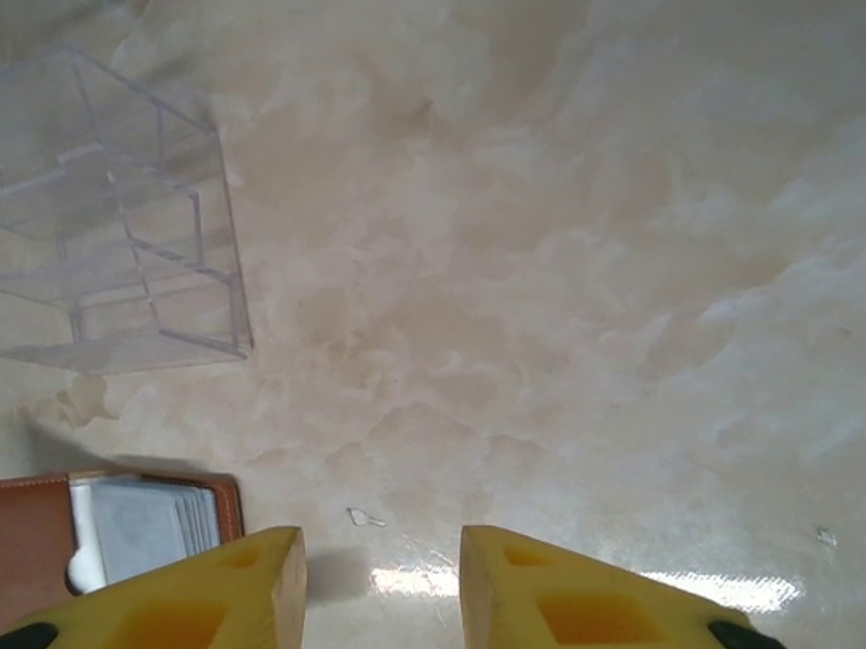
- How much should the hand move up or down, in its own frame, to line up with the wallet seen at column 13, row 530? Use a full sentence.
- The TCP, moving up or down in gripper coordinates to center on the wallet seen at column 13, row 530, needs to go 156 mm down.
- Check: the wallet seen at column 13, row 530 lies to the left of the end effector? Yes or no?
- yes
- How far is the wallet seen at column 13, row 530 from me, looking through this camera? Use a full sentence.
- The wallet seen at column 13, row 530 sits 307 mm from the camera.
